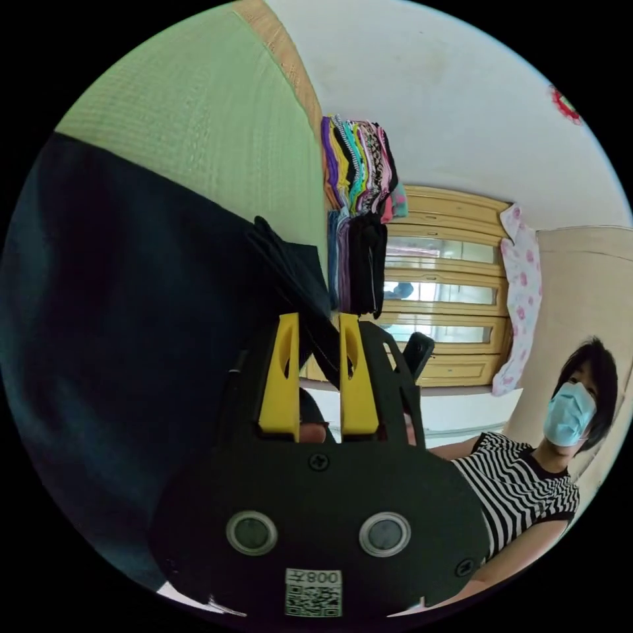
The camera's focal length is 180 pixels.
The actual distance between pixel 262,419 and pixel 369,414 is close to 0.043 m.
Measured from the camera, pixel 403,302 is 2.015 m away.
The distance separating pixel 450,312 and pixel 403,302 is roughly 0.619 m.
Of pixel 420,299 and pixel 369,414, nearest the camera position is pixel 369,414.
In the real scene, pixel 372,287 and pixel 342,247 are separated by 0.257 m, point to point.
The distance from the camera to pixel 342,247 comes out to 0.888 m.
Depth comparison of pixel 262,419 and pixel 372,287: the farther is pixel 372,287.
